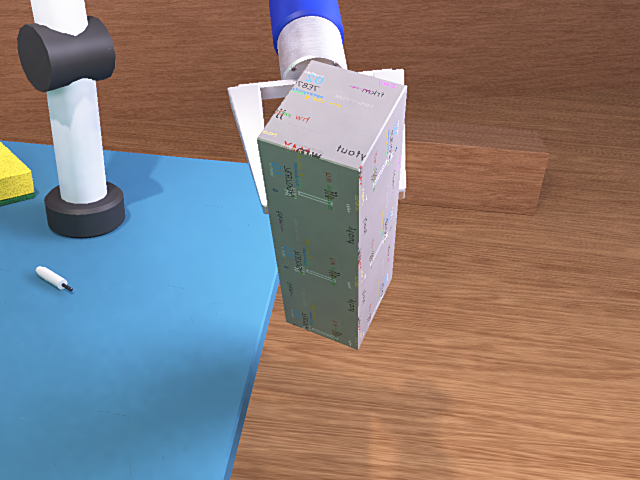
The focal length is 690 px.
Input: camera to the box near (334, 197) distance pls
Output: 15.8 in
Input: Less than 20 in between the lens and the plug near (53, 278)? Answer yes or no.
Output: No
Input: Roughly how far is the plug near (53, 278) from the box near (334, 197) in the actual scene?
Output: 14.7 in
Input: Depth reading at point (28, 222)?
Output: 30.2 in
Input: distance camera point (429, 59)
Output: 142.3 in
